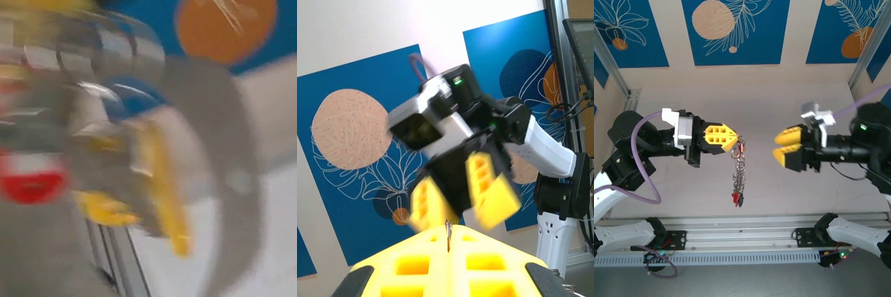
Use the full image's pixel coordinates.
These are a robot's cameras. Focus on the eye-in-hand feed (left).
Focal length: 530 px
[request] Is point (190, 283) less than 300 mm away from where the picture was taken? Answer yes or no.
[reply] no
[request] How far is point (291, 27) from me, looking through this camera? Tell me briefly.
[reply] It's 859 mm away.
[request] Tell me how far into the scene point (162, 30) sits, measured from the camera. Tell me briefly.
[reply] Depth: 800 mm.
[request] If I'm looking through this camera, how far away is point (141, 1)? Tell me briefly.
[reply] 772 mm or so.
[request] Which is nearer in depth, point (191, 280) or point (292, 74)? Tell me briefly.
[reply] The closer one is point (191, 280).
